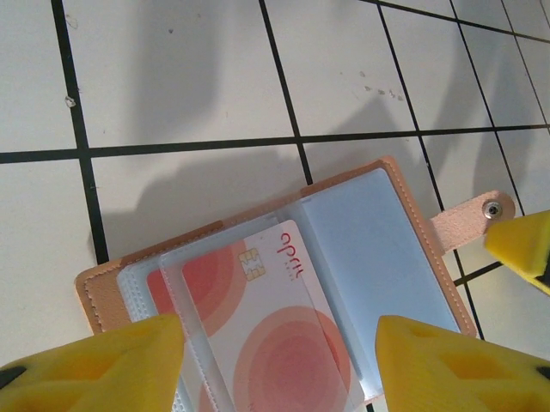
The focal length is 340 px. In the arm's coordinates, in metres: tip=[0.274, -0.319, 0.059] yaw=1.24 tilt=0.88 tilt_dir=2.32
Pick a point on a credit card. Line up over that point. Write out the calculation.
Credit card: pixel (284, 344)
Going straight down, the gripper lands at: (226, 325)
Gap right in the picture ≈ 0.024 m
Gap up in the picture ≈ -0.008 m
Picture right, in the arm's axes = (cos(yaw), sin(yaw)) = (cos(1.24), sin(1.24)) = (0.325, 0.946)
Picture up, in the arm's axes = (-sin(yaw), cos(yaw)) = (-0.946, 0.325)
Move = gap right · picture right + gap up · picture up = 0.024 · (0.325, 0.946) + (-0.008) · (-0.946, 0.325) = (0.015, 0.020) m
New position = tip + move = (0.274, -0.319) + (0.015, 0.020) = (0.289, -0.299) m
Length of the move = √(0.015² + 0.020²) = 0.025 m
Lined up before moving (within 0.02 m)? 0.025 ≥ 0.02, so no
